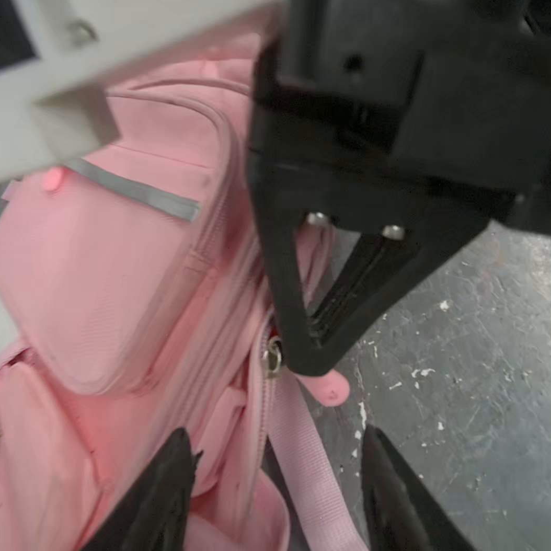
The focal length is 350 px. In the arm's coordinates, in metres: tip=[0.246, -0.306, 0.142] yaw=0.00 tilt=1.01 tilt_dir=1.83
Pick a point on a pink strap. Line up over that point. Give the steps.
Pink strap: at (318, 502)
Going straight down, the gripper lands at: (360, 443)
Gap right in the image ≈ -0.024 m
Gap up in the image ≈ -0.025 m
Image right, in the arm's axes = (cos(yaw), sin(yaw)) = (cos(0.00), sin(0.00)) = (1.000, 0.000)
Image up, in the arm's axes = (-sin(yaw), cos(yaw)) = (0.000, 1.000)
Move = gap right × image right + gap up × image up = -0.024 × (1.000, 0.000) + (-0.025) × (0.000, 1.000) = (-0.024, -0.025) m
Target = tip + move = (0.246, -0.306) + (-0.024, -0.025) = (0.222, -0.331) m
Distance to move = √((-0.024)² + (-0.025)²) = 0.035 m
Lined up before the move (within 0.02 m)? 0.035 ≥ 0.02, so no
